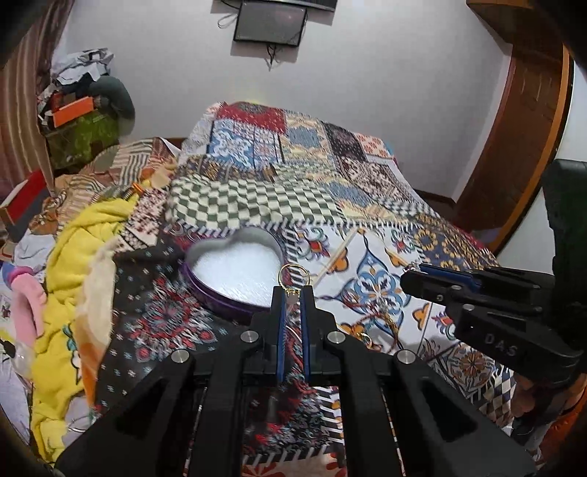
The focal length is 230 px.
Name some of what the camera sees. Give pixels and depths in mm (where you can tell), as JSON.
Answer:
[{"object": "thin gold ring", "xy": [293, 272]}, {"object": "yellow towel", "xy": [80, 257]}, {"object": "dark screen", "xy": [270, 21]}, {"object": "purple heart-shaped box", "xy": [234, 268], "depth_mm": 214}, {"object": "patchwork bedspread", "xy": [367, 234], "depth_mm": 298}]

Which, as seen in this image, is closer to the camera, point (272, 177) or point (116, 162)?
point (272, 177)

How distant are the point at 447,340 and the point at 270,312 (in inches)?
8.72

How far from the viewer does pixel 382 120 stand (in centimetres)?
142.7

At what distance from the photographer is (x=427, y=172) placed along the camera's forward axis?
5.860 feet

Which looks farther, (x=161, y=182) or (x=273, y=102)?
(x=273, y=102)

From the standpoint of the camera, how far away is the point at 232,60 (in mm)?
1046

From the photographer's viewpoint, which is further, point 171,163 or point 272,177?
point 171,163

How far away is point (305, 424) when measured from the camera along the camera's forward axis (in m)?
0.130

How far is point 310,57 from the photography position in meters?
1.089

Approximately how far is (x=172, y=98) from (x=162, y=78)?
0.174 meters

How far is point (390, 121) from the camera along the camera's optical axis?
4.720 feet

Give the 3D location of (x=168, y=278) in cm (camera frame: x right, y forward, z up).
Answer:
(-12.9, 20.4, -4.3)

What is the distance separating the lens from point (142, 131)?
1.235 m

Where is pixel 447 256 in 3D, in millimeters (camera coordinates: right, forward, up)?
(234, 288, -31)

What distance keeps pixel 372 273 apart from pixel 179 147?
0.920m

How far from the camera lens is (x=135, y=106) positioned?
3.550ft

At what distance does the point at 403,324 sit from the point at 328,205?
0.198 meters
